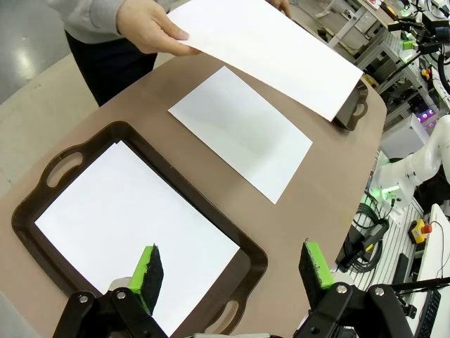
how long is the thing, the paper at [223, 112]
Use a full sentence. Judging from the image, the paper at [223, 112] is about 11.4 inches long.
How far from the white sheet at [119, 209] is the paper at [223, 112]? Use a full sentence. From the paper at [223, 112] to the white sheet at [119, 209] it is 11.9 inches.
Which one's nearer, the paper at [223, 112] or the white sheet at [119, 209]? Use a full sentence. Between the paper at [223, 112] and the white sheet at [119, 209], the one more in the foreground is the white sheet.
